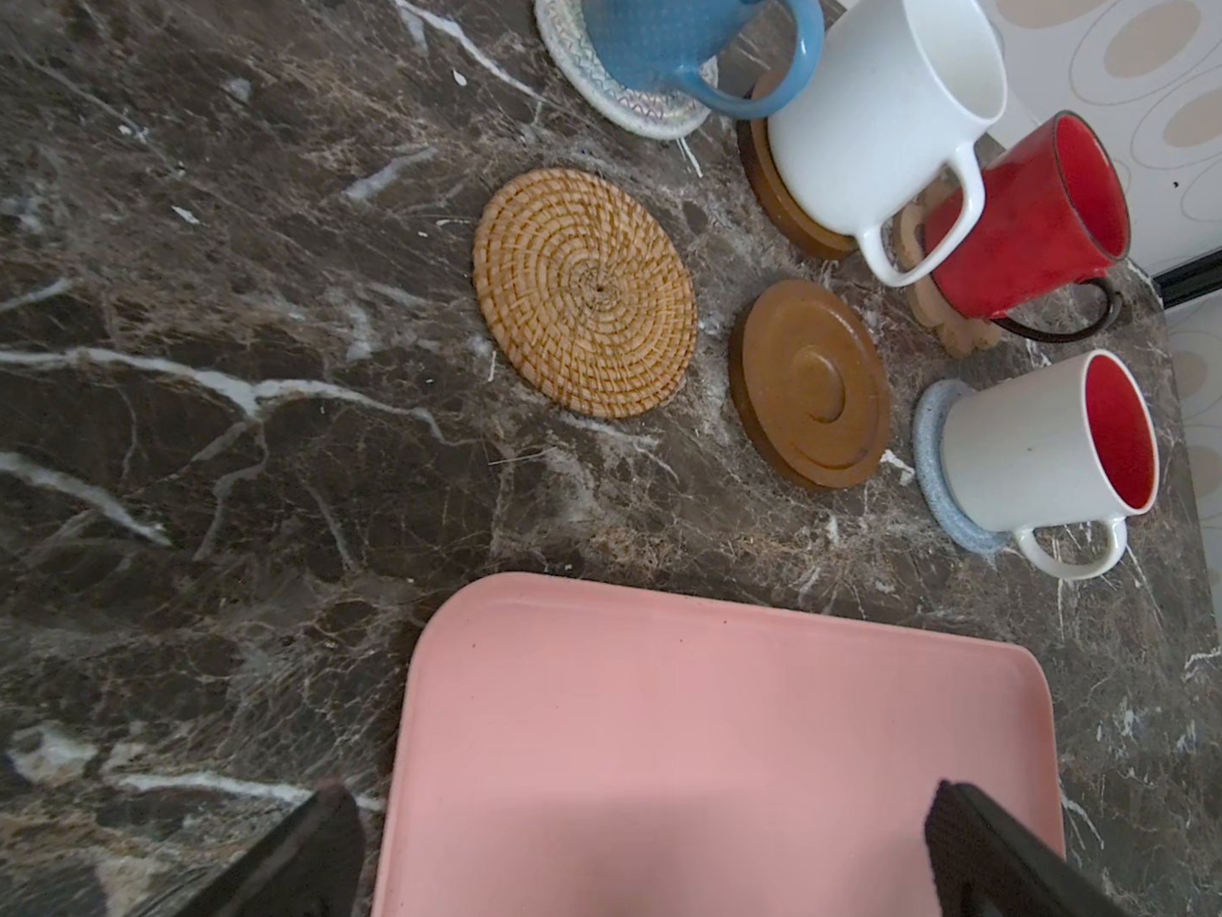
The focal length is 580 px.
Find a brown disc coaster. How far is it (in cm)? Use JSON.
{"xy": [808, 372], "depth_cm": 31.2}
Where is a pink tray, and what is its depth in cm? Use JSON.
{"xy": [672, 767], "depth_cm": 23.3}
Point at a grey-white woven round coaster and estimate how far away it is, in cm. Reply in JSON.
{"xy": [660, 115], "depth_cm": 28.9}
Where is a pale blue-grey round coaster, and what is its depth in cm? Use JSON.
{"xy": [945, 393], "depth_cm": 37.9}
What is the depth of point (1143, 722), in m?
0.45
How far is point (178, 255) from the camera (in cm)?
18.1
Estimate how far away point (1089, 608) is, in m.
0.43
